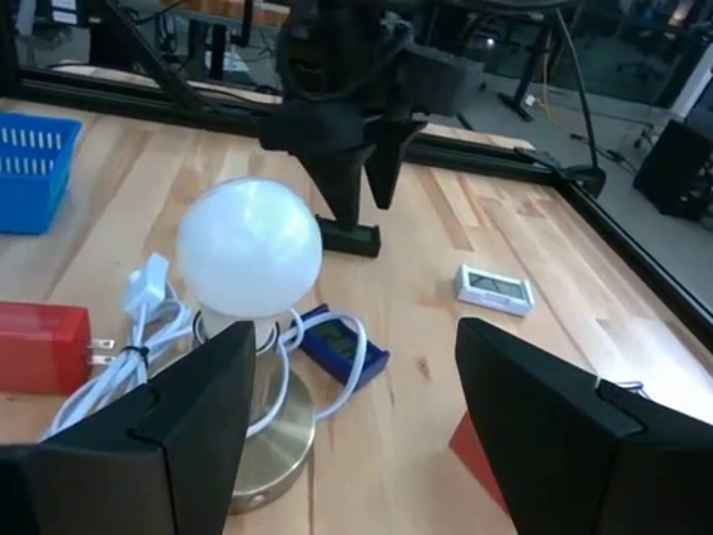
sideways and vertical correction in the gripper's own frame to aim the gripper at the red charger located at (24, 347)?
Left by 16.2 centimetres, down by 6.9 centimetres.

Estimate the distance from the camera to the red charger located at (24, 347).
Approximately 24.5 centimetres.

